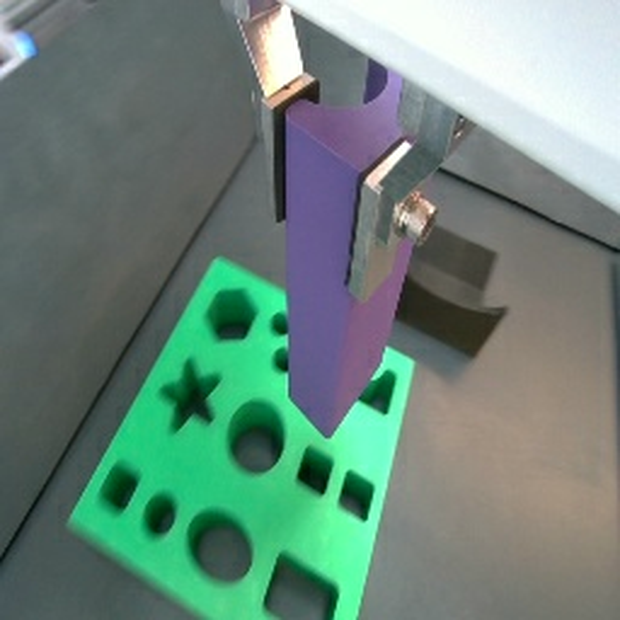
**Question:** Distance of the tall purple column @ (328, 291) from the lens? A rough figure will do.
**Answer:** About 6 in from the camera.

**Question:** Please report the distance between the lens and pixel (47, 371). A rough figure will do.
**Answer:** Somewhere near 14 in.

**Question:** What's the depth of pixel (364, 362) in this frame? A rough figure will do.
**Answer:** 9 in or so.

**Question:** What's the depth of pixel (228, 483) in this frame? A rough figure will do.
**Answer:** That's 13 in.

